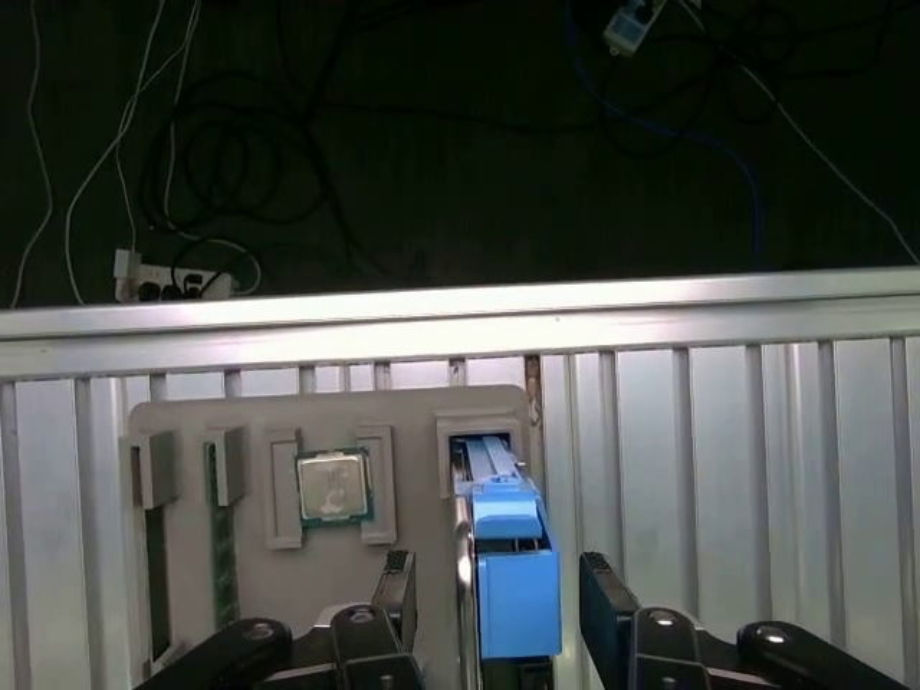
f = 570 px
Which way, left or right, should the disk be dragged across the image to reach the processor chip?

left

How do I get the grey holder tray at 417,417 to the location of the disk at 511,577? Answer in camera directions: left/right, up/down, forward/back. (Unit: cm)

right 3.5, down 2.3, back 15.0

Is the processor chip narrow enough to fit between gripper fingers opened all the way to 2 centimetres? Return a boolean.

False

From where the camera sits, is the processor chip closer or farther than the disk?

farther

